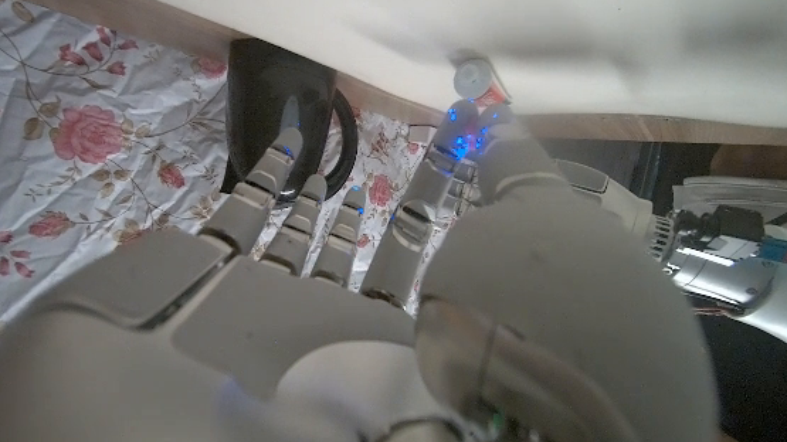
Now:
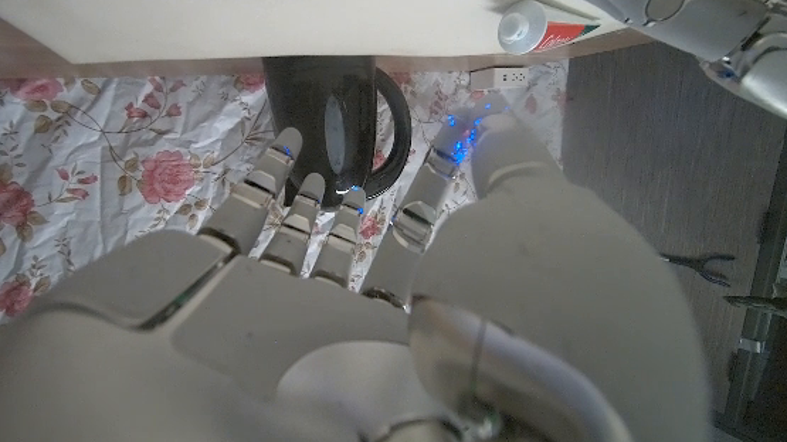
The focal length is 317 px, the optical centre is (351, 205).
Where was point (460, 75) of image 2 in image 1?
[401, 125]
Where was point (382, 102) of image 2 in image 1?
[333, 125]
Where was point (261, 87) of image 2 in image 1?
[220, 75]
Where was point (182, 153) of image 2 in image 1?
[114, 114]
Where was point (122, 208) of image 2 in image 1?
[22, 154]
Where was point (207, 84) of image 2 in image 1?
[162, 54]
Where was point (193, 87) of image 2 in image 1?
[145, 52]
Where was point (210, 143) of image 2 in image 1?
[149, 114]
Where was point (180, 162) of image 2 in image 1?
[110, 123]
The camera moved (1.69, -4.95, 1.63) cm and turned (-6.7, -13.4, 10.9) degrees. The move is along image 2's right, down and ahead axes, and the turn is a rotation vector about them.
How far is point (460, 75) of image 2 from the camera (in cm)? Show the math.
Match in image 1: (401, 125)
Lens distortion: small, but non-square pixels can throw off triangulation
Depth: about 79.7 cm
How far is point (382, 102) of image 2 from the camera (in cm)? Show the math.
Match in image 1: (333, 125)
Lens distortion: small, but non-square pixels can throw off triangulation
Depth: about 68.8 cm
